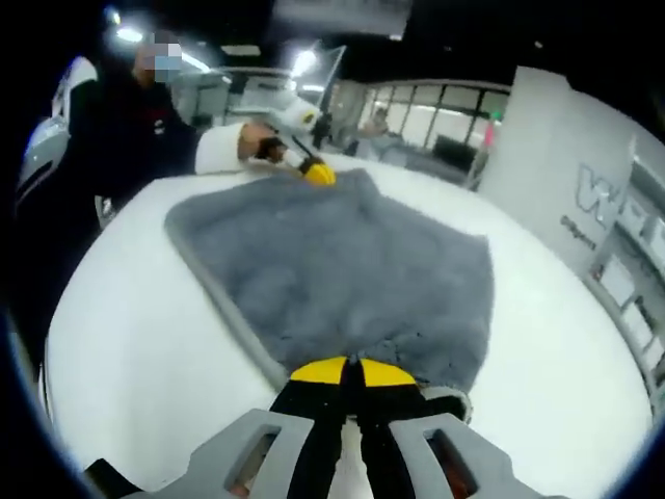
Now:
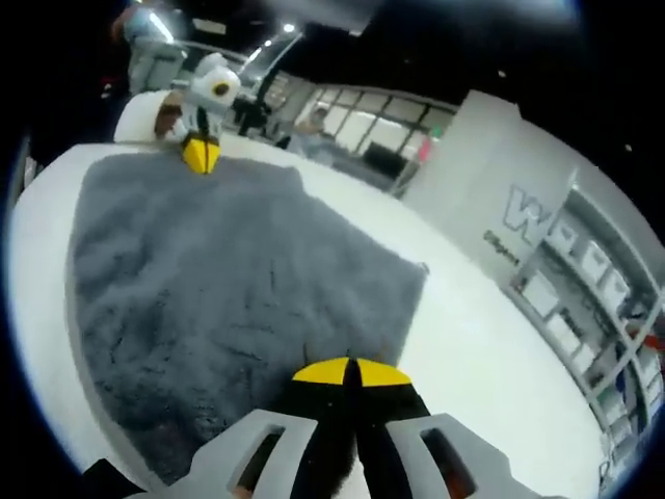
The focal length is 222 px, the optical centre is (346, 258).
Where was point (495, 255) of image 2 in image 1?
[573, 241]
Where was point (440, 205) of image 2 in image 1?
[514, 193]
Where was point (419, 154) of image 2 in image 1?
[485, 141]
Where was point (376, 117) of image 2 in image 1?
[436, 109]
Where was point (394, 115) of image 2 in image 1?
[452, 105]
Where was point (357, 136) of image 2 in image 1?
[423, 131]
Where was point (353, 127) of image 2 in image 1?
[416, 122]
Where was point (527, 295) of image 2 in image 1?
[604, 283]
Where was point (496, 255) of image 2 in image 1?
[574, 240]
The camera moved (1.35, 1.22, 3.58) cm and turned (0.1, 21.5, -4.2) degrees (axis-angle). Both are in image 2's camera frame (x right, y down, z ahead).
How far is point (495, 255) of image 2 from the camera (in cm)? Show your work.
Match in image 1: (573, 241)
Lens distortion: too large to triangulate
Estimated depth ≈ 209.5 cm
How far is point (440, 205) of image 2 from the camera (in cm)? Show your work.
Match in image 1: (514, 193)
Lens distortion: too large to triangulate
Estimated depth ≈ 245.4 cm
